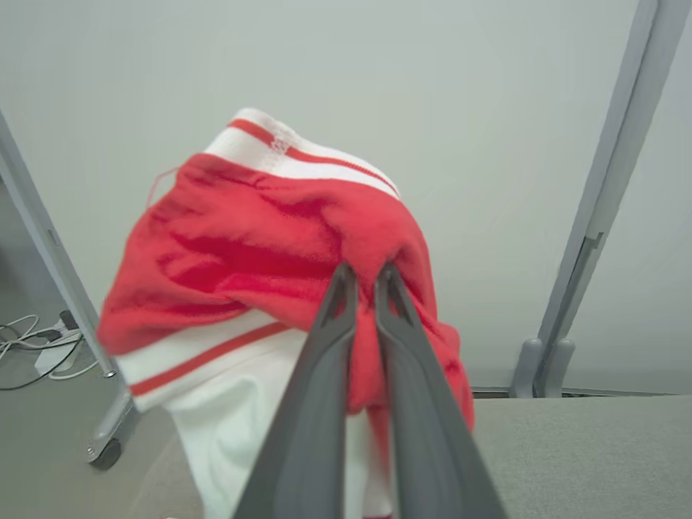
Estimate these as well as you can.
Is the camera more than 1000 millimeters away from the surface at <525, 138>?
no
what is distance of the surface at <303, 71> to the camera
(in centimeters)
51.1
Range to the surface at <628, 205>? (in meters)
0.558
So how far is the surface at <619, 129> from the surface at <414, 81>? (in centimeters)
33.1
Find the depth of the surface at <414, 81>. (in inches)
19.7
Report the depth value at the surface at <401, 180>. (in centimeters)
58.2
